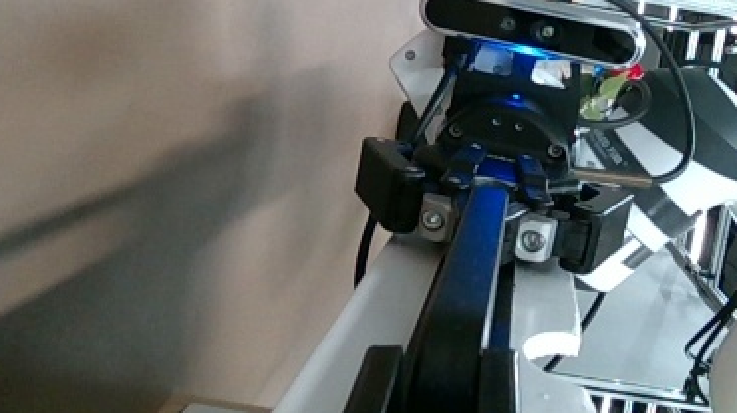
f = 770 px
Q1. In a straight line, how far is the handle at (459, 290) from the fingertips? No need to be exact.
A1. 2 centimetres.

